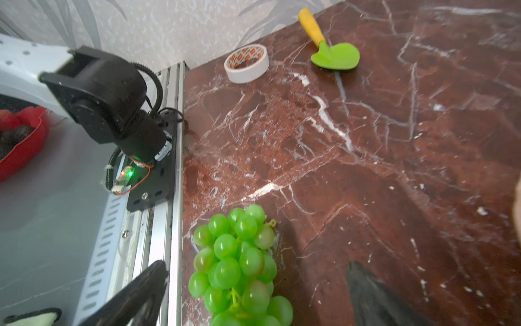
Input: If the tape roll is towed to the right on screen, is it being pulled toward the toy shovel?
Output: Yes
Input: If the toy shovel is towed to the right on screen, is it being pulled toward the tape roll?
Output: No
